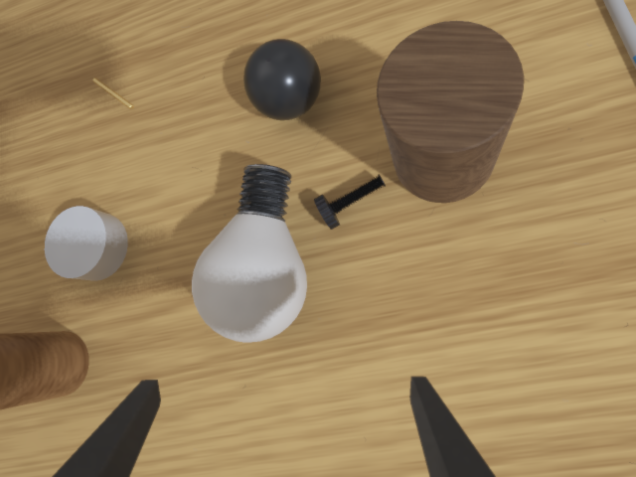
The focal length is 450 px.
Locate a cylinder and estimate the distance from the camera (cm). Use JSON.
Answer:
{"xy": [448, 107], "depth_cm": 16.7}

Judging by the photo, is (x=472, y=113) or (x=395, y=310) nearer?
(x=472, y=113)

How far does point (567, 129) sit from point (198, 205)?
20.8cm

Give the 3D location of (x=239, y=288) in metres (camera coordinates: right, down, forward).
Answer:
(-0.034, 0.022, 0.198)

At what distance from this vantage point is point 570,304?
0.215 m

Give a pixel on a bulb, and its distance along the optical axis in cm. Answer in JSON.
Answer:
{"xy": [252, 264], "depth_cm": 20.1}

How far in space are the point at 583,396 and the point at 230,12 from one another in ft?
0.973

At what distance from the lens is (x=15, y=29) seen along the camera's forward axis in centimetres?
33.8

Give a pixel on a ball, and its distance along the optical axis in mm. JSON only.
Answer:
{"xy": [281, 79], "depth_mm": 229}

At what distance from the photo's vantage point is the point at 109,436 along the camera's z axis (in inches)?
4.01

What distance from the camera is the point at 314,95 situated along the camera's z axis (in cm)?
24.4

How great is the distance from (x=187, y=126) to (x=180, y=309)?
115mm

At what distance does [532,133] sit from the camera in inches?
9.16

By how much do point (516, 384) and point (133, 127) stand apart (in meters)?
0.271

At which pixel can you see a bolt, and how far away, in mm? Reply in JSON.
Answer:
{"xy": [345, 201], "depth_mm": 239}

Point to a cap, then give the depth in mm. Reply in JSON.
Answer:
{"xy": [85, 243], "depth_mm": 266}

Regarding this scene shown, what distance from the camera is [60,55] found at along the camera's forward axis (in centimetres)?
32.2

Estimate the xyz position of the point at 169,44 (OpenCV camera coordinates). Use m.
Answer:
(-0.099, -0.130, 0.300)

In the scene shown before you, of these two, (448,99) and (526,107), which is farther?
(526,107)

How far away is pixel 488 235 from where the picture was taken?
23.0 centimetres

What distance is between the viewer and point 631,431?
0.658ft

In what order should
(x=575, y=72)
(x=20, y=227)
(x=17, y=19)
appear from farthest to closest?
1. (x=17, y=19)
2. (x=20, y=227)
3. (x=575, y=72)
